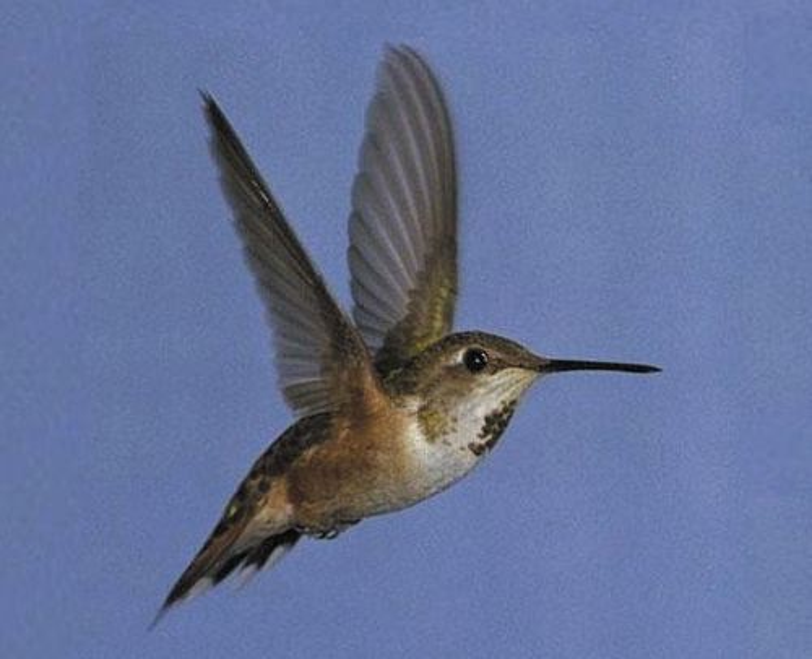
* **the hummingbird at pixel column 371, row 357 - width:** 5.6 cm
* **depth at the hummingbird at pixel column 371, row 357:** 34.2 cm
